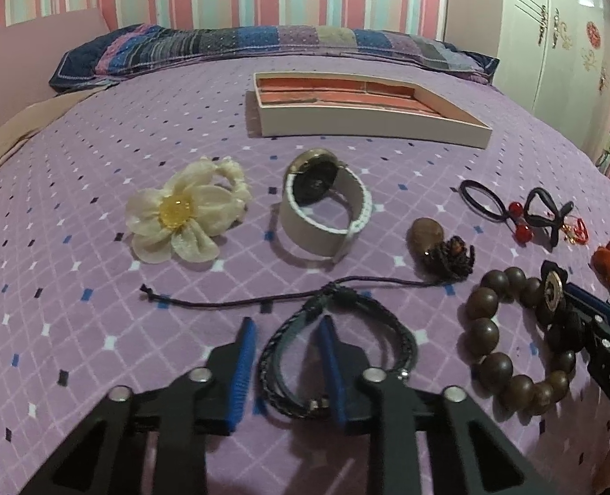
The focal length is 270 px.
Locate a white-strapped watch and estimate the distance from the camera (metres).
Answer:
[321, 227], 0.141 metres

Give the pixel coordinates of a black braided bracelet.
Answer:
[387, 321]

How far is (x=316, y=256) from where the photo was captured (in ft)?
0.52

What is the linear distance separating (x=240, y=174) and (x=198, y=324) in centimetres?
10.7

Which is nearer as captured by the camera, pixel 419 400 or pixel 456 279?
pixel 419 400

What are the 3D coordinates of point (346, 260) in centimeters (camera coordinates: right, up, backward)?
(2.4, -0.7, -15.8)

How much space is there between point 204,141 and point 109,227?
0.493ft

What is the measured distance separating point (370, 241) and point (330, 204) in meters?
0.04

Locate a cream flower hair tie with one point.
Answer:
(179, 214)

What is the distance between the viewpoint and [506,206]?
0.21 meters

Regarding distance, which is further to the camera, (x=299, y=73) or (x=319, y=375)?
(x=299, y=73)

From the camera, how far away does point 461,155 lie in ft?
0.97

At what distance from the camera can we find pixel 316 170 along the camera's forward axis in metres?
0.18

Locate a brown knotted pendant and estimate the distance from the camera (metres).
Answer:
[440, 245], 0.147 metres

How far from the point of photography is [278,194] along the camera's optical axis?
0.655ft

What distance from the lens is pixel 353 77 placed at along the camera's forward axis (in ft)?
1.47

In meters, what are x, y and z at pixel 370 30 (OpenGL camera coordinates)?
(0.329, 1.010, -0.951)

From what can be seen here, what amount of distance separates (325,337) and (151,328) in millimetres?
85

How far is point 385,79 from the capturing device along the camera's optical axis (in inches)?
17.95

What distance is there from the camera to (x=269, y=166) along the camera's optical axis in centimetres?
22.9
